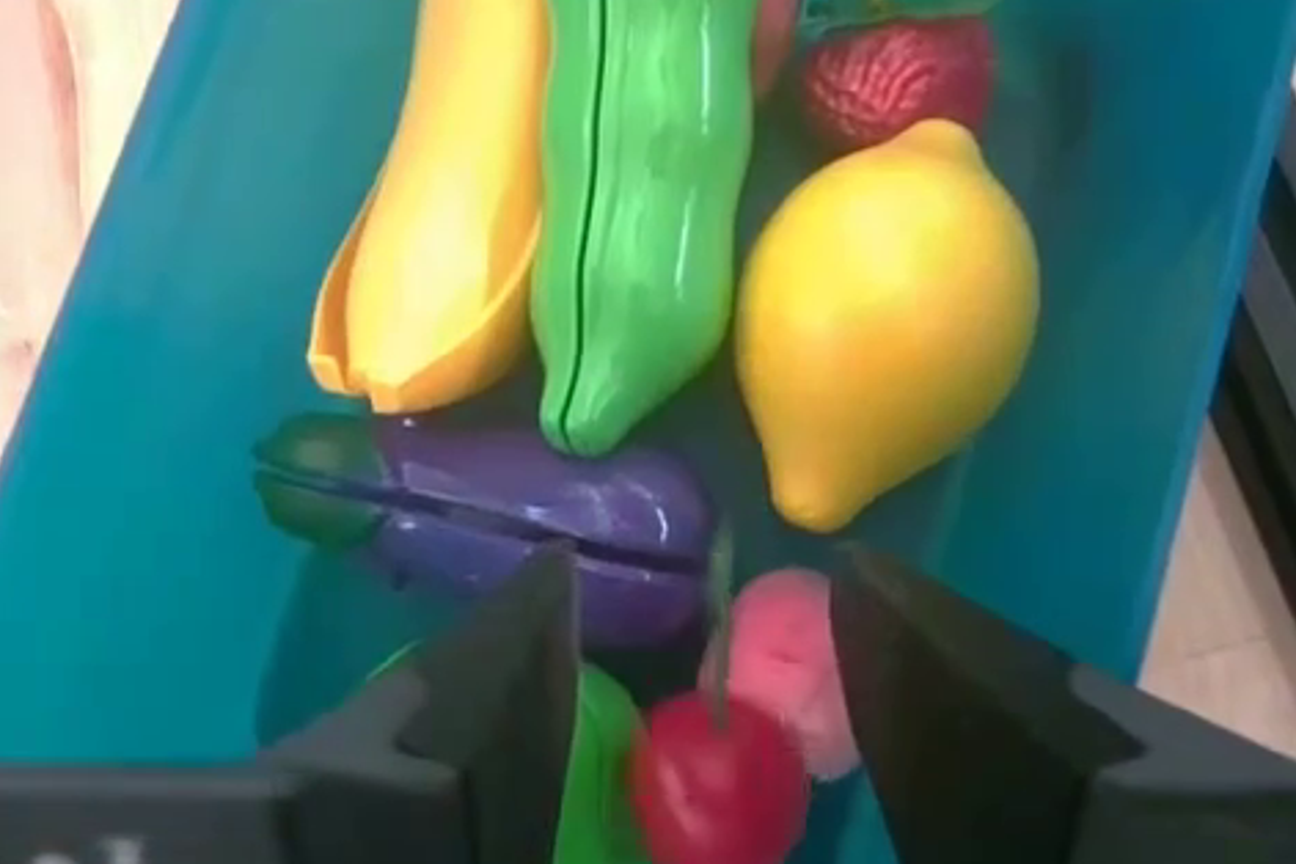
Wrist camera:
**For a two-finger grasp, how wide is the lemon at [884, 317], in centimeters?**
approximately 4.7 centimeters

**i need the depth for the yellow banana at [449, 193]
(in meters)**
approximately 0.130 meters

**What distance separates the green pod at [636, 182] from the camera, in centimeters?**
approximately 12.9 centimeters

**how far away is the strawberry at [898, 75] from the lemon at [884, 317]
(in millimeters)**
approximately 41 millimeters

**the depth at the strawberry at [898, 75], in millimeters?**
approximately 137 millimeters

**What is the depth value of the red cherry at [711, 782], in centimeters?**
approximately 12.0 centimeters

